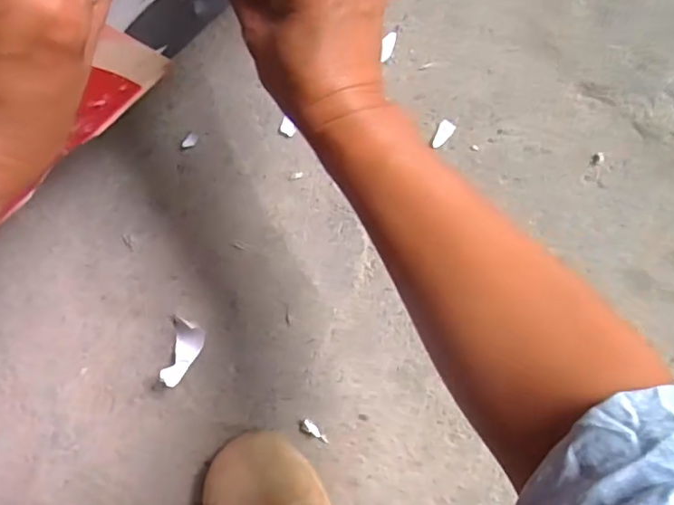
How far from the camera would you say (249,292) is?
48.1 cm

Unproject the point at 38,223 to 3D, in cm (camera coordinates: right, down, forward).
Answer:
(-24.9, -2.5, 49.7)

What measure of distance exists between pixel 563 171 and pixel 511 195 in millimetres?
42

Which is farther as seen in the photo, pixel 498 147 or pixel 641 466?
pixel 498 147

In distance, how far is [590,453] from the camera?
191mm

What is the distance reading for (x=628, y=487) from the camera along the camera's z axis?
177 millimetres

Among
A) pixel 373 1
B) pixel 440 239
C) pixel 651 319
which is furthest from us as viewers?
pixel 651 319

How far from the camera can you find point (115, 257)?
0.50 m

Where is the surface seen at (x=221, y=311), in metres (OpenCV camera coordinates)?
(-0.096, 0.050, 0.487)

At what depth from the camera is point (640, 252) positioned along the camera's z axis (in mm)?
413

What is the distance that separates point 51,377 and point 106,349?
5.7cm

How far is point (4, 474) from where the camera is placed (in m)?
0.54

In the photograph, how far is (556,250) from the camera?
0.42 metres

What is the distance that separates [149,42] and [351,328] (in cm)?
25.1

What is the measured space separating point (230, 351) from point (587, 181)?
12.48 inches

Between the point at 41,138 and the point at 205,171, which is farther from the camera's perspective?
the point at 205,171

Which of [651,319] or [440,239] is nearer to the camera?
[440,239]

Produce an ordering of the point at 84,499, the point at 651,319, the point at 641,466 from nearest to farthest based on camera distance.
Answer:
the point at 641,466
the point at 651,319
the point at 84,499

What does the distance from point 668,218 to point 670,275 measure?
0.04 m

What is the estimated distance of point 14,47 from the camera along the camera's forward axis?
20.5 cm

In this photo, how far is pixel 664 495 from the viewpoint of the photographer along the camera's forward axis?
166 mm

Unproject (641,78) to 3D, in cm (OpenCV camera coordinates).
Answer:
(21.9, -12.6, 39.9)

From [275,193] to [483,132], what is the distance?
170 mm
